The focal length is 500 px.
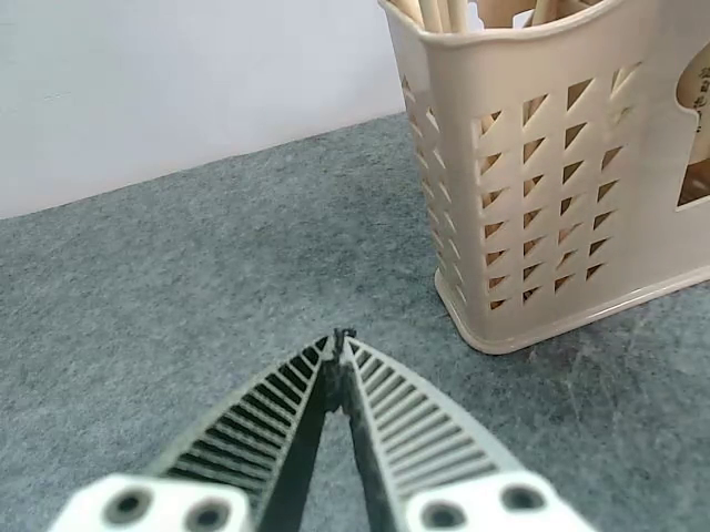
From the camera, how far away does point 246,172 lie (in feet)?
1.456

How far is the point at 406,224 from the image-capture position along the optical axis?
34.0cm

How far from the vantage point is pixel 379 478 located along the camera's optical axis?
0.083m

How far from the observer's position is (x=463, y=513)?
0.070 metres

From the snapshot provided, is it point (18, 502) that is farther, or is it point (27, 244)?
point (27, 244)

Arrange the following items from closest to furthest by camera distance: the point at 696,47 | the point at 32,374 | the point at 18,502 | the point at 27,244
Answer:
1. the point at 696,47
2. the point at 18,502
3. the point at 32,374
4. the point at 27,244

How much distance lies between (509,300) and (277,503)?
0.170 meters

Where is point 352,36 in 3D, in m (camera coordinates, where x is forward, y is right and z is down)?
(0.414, -0.002, -0.189)

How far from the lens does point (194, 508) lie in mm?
71

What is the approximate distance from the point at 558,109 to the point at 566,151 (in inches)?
0.73

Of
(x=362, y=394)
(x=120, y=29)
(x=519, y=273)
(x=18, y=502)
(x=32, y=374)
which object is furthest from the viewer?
(x=120, y=29)

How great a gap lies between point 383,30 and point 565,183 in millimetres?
283

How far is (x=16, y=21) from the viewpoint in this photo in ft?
1.258

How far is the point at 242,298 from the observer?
0.326 m

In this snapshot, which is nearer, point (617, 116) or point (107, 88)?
point (617, 116)

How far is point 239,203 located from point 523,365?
26.2 cm

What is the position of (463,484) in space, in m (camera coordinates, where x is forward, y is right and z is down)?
(0.075, 0.016, 0.033)

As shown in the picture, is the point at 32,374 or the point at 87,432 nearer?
the point at 87,432

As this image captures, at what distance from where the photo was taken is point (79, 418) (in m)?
0.285

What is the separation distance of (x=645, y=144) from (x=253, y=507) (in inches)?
7.22

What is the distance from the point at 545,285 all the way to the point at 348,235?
0.153 m

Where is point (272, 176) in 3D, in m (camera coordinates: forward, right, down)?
(0.427, -0.070, -0.075)

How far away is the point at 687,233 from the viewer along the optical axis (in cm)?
22.7
